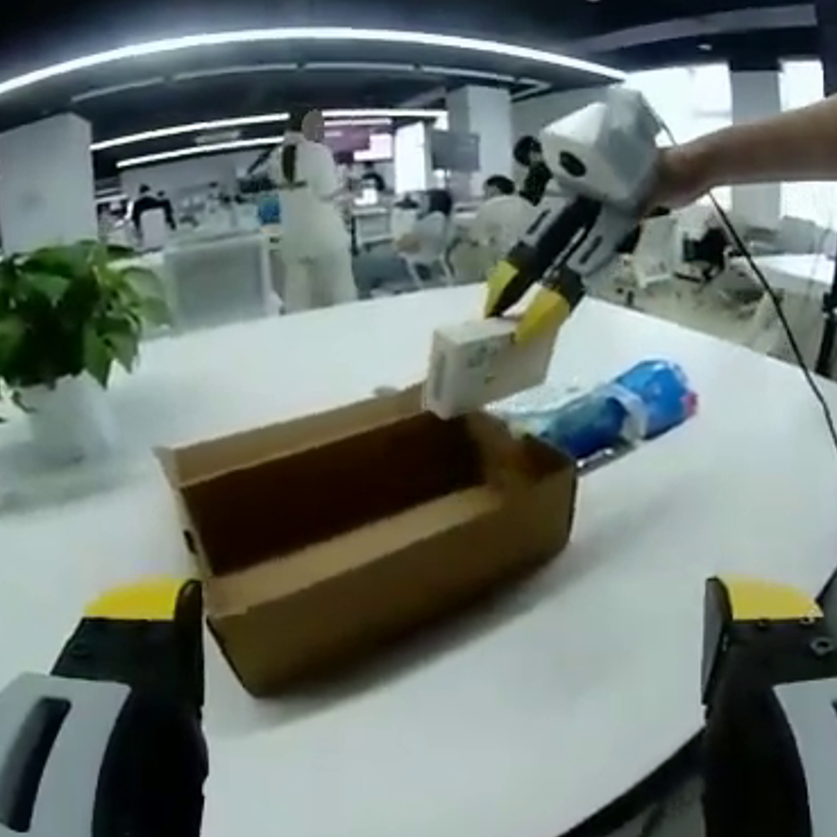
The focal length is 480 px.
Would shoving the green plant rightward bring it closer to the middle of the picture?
yes
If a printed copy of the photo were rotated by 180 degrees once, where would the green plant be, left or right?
right
